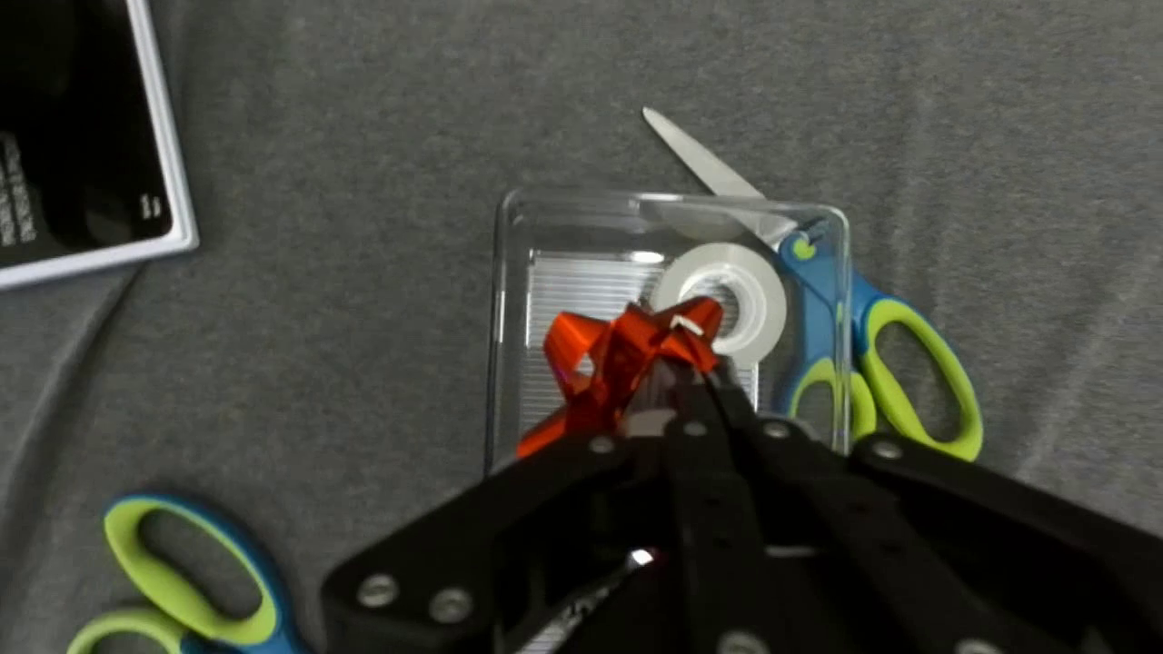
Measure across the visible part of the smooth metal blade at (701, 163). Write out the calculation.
Actual size ≈ 5.6 cm
Edge pixels: (642, 115), (741, 195)
Apparent size = √((741 − 642)² + (195 − 115)²) = 127 px
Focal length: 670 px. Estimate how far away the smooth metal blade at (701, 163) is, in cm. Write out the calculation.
Depth = focal length × actual size ÷ apparent size = 670 × 5.6 ÷ 127 = 29.5 cm
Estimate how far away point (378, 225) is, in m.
0.279
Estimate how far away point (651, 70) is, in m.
0.297
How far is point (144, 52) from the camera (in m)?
0.260
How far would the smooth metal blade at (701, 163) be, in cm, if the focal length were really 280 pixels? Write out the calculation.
Depth = focal length × actual size ÷ apparent size = 280 × 5.6 ÷ 127 = 12.3 cm
